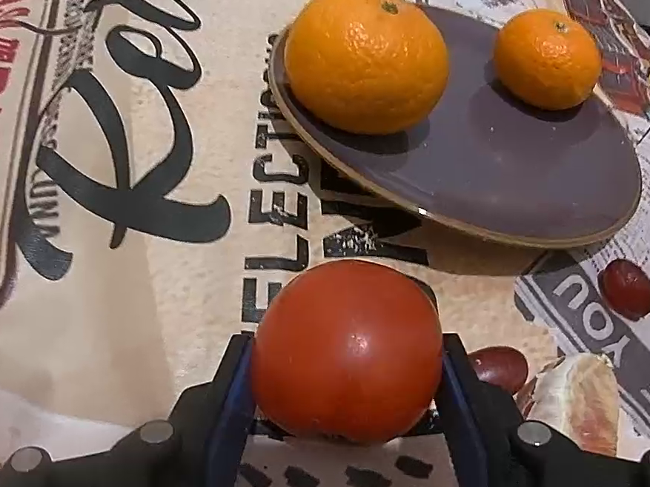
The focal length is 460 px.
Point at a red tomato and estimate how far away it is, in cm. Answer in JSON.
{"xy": [347, 349], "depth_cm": 9.4}
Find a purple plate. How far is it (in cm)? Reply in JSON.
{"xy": [496, 167], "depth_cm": 20.1}
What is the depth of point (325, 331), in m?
0.096
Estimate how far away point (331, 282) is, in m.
0.105
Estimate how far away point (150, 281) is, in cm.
14.3
